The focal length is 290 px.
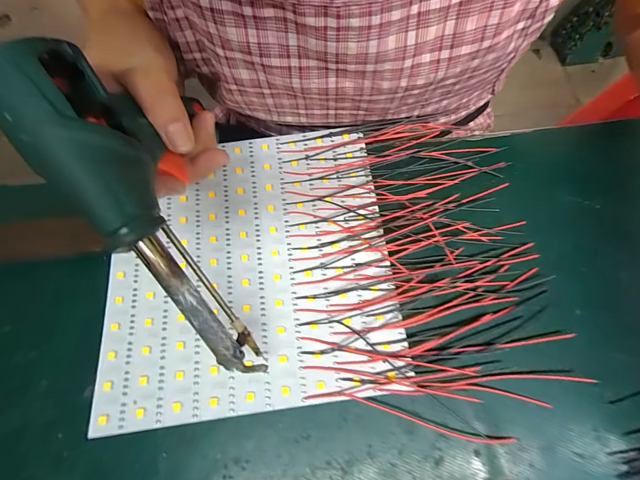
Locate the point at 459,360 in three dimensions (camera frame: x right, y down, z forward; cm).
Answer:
(9.5, 8.2, 20.0)

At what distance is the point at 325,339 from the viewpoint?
20.7 centimetres

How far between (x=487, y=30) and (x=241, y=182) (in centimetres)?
19.2

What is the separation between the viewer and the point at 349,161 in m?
0.252

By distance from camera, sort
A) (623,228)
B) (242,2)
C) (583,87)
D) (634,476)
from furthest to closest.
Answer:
(583,87)
(623,228)
(634,476)
(242,2)

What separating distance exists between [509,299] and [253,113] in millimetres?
238

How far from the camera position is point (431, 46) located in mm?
165

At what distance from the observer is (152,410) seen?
7.59 inches

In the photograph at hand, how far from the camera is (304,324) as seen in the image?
0.693ft

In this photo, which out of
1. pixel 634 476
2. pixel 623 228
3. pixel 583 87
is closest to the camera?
pixel 634 476

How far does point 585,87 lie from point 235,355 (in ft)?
6.058

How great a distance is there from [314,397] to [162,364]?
10.7cm

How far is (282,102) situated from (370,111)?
0.209 feet

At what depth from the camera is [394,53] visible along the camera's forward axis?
164 millimetres

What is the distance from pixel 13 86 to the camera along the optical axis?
4.38 inches

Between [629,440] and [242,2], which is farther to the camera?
[629,440]

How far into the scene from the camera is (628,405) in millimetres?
192

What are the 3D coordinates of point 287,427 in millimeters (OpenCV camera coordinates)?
(-21, 123, 194)

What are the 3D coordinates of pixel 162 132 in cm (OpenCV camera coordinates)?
(-8.9, -6.1, 16.6)

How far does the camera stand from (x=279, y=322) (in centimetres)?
21.1

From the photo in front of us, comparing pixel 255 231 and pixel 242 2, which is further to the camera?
pixel 255 231

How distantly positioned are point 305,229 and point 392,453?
0.162 metres

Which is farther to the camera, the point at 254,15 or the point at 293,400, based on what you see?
the point at 293,400
